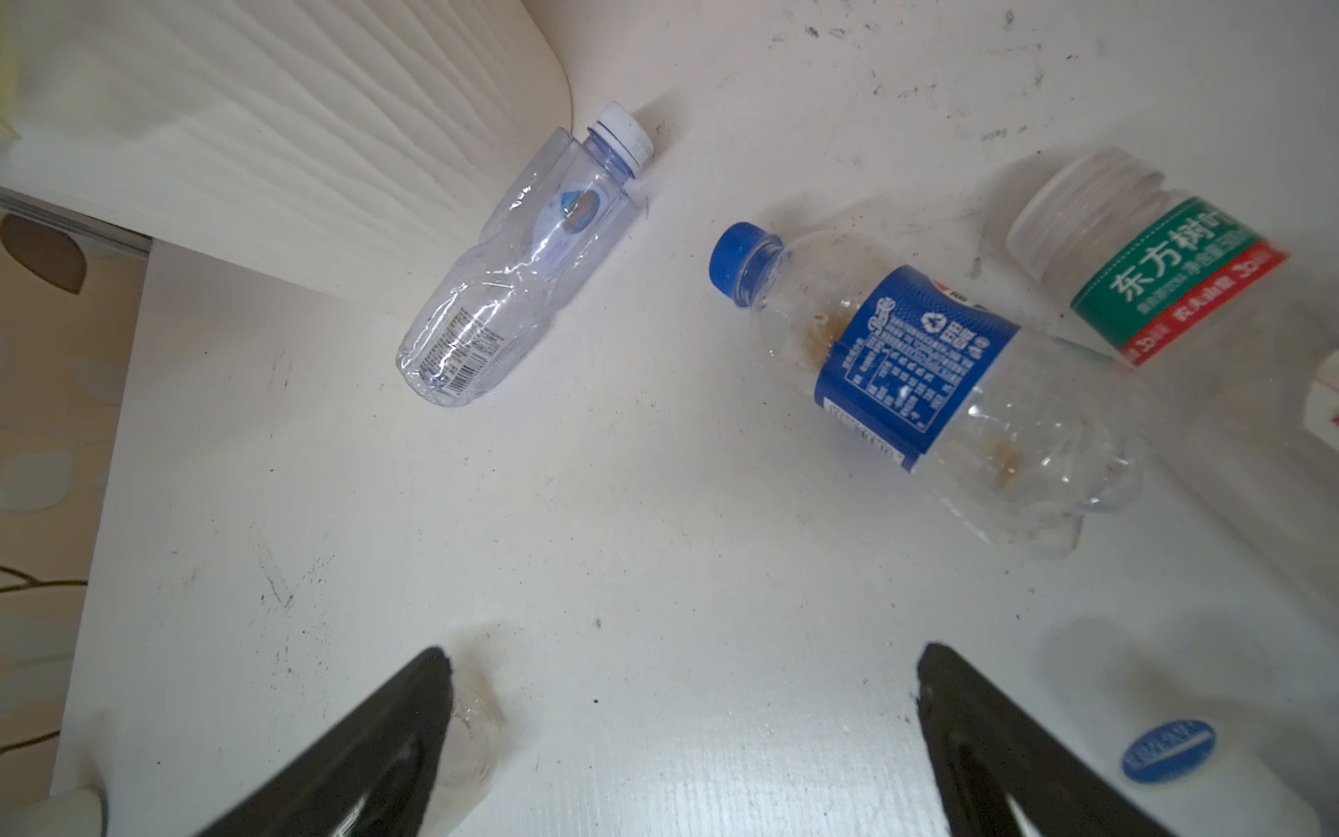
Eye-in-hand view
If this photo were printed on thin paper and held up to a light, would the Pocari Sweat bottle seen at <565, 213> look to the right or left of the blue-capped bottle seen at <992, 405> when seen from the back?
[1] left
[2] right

2

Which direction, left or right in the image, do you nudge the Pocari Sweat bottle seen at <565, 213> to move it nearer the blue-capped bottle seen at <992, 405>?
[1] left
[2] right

2

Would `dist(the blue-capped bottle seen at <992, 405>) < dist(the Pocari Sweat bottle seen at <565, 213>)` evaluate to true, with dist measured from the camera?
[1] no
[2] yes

2

